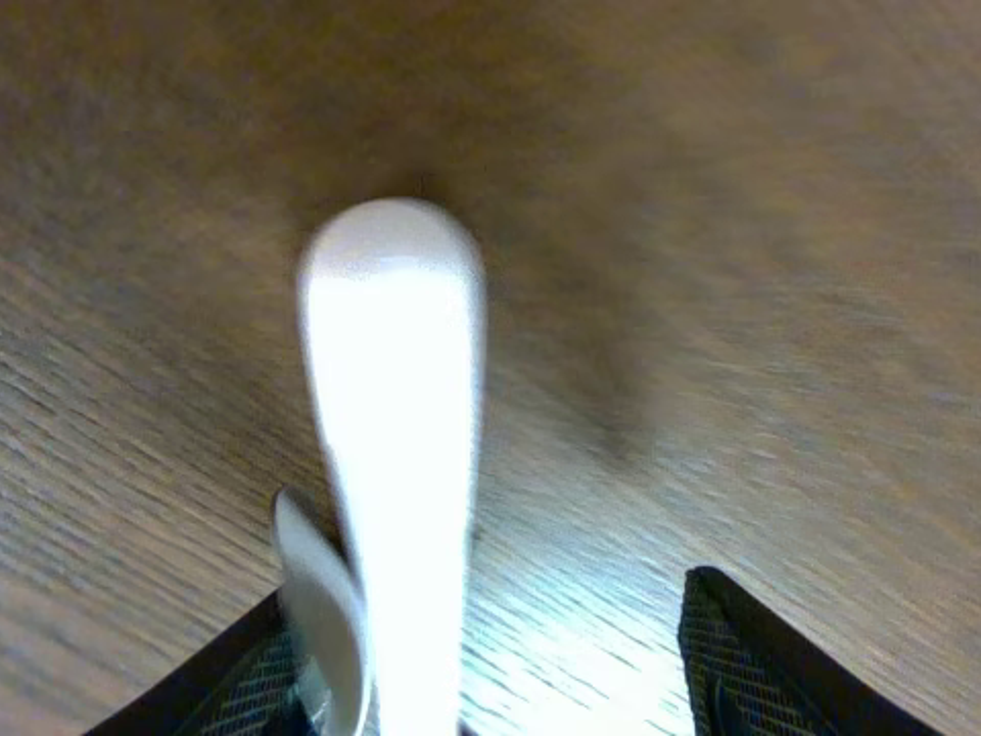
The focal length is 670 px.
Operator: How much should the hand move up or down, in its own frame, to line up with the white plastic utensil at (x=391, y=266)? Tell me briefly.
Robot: You'd move 4.5 cm up.
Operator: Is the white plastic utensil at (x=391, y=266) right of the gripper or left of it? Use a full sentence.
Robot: For alignment with the white plastic utensil at (x=391, y=266), the direction of travel is left.
